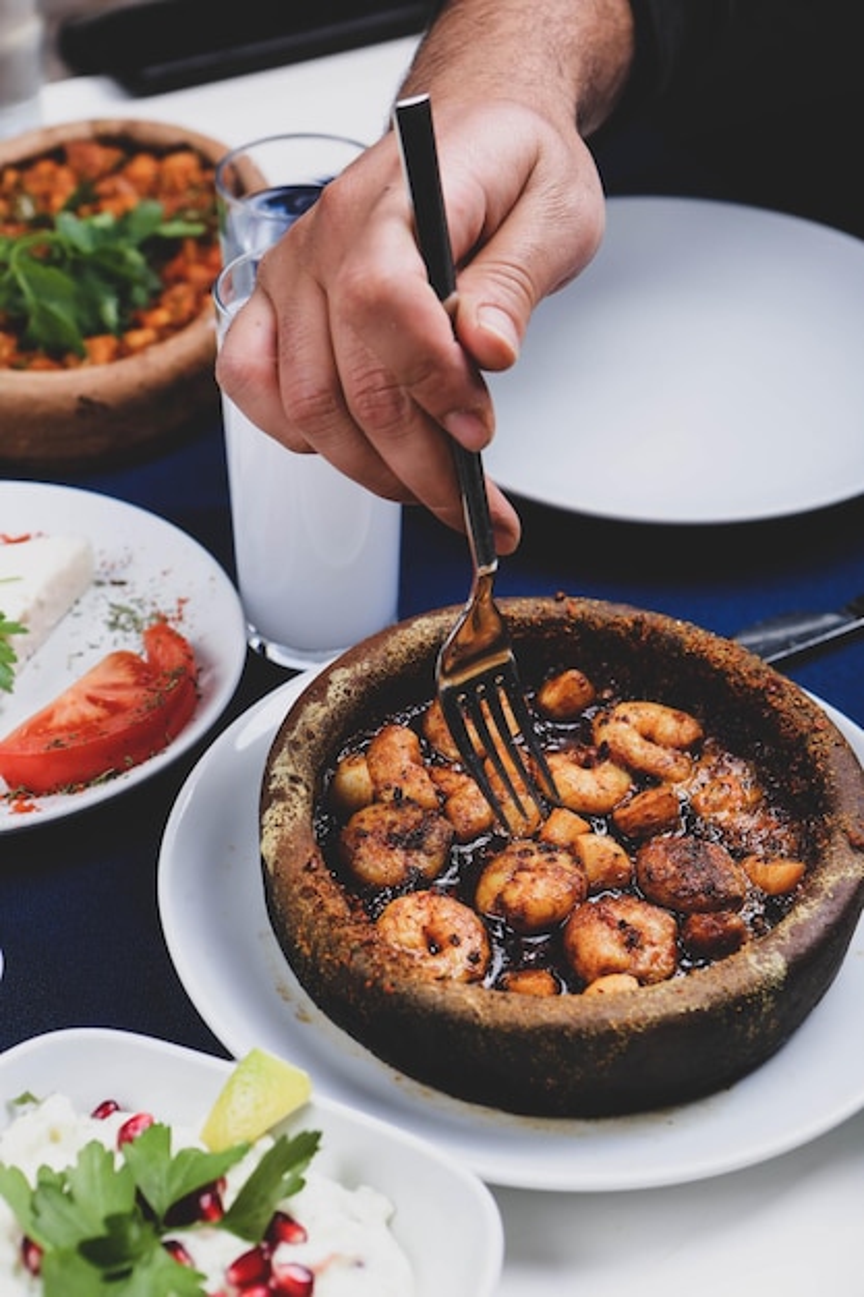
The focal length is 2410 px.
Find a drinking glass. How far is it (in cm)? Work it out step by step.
Pixel: (301, 531)
Opposite edges: (226, 266), (338, 651)
Size in the image = √((338 − 226)² + (651 − 266)²) = 401 px
Actual size ≈ 12.5 cm
Depth = focal length × actual size ÷ size in the image = 2410 × 12.5 ÷ 401 = 75.1 cm
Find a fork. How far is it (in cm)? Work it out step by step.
Pixel: (481, 624)
Opposite edges: (413, 102), (512, 829)
Size in the image = √((512 − 413)² + (829 − 102)²) = 734 px
Actual size ≈ 19.5 cm
Depth = focal length × actual size ÷ size in the image = 2410 × 19.5 ÷ 734 = 64.0 cm
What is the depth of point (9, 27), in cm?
99.1
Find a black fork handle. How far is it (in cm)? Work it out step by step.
Pixel: (444, 291)
Opposite edges: (411, 100), (485, 568)
Size in the image = √((485 − 411)² + (568 − 100)²) = 474 px
Actual size ≈ 11.4 cm
Depth = focal length × actual size ÷ size in the image = 2410 × 11.4 ÷ 474 = 58.0 cm
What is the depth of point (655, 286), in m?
0.877
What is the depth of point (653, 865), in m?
0.609
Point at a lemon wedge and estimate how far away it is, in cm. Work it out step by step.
Pixel: (253, 1101)
Opposite edges: (204, 1142), (299, 1068)
Size in the image = √((299 − 204)² + (1142 − 1068)²) = 120 px
Actual size ≈ 2.7 cm
Depth = focal length × actual size ÷ size in the image = 2410 × 2.7 ÷ 120 = 54.2 cm
